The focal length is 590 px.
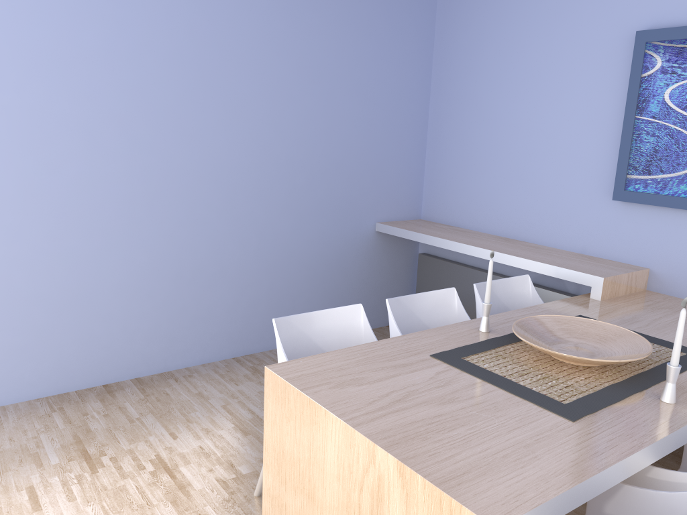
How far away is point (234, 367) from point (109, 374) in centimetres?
74

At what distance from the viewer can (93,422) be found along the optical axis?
3032 mm

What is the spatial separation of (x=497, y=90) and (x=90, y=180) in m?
2.62

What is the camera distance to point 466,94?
166 inches

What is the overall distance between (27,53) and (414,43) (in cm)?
256

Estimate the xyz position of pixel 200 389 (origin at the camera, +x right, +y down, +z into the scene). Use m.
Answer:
(-0.83, 0.77, 3.45)

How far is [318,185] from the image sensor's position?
4.07 m

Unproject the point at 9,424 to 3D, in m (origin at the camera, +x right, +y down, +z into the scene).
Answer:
(-1.67, 0.84, 2.97)

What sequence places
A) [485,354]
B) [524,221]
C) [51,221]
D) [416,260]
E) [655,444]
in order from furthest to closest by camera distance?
[416,260] > [524,221] > [51,221] > [485,354] > [655,444]

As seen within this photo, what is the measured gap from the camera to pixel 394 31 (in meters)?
4.19

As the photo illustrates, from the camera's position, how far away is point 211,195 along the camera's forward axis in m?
3.62

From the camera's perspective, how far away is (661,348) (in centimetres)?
238

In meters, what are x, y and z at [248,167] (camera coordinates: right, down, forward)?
(-0.60, -0.56, 3.73)

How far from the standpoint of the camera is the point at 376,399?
5.98 feet

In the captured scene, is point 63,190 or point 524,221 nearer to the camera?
point 63,190

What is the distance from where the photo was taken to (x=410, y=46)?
4.30 metres

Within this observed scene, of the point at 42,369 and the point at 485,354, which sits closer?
the point at 485,354

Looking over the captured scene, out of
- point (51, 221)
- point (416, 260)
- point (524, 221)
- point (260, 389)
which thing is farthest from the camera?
point (416, 260)

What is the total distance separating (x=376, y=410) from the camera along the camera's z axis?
1752mm

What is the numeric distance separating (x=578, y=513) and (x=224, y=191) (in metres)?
2.55

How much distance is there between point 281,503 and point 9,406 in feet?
6.34

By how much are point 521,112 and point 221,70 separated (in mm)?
1918

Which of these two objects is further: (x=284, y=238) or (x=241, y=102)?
(x=284, y=238)
